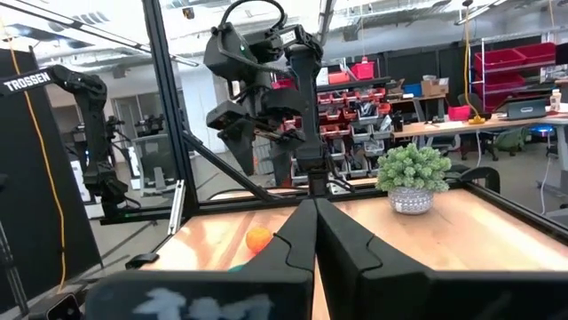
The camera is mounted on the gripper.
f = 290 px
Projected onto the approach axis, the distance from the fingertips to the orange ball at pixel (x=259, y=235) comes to 35.8 cm.
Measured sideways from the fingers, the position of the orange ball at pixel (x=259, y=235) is 6.0 cm to the left.
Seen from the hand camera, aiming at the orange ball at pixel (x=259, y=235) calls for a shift down.
